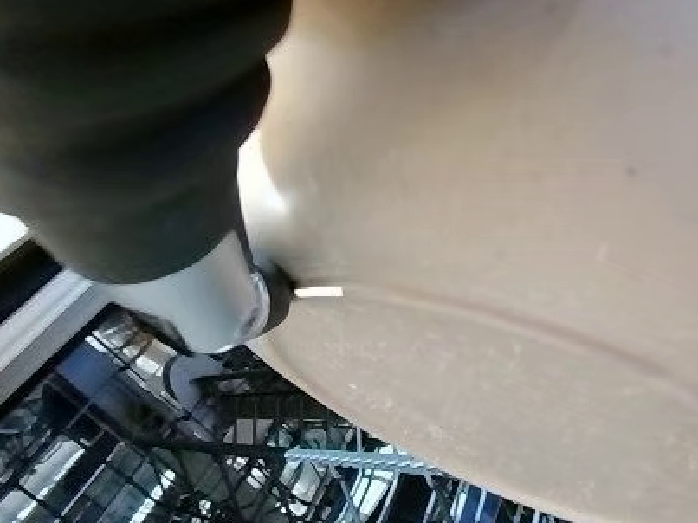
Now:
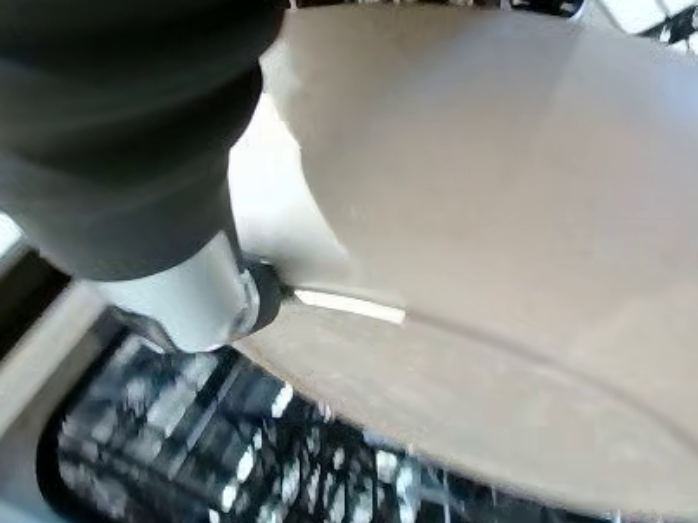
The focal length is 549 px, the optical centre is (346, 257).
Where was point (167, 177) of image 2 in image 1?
on the gripper
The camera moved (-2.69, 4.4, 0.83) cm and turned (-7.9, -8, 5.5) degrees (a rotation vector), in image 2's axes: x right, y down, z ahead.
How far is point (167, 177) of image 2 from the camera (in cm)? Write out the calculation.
Same point in image 1: it moves with the camera, so can't triangulate
Estimated depth: about 6.1 cm
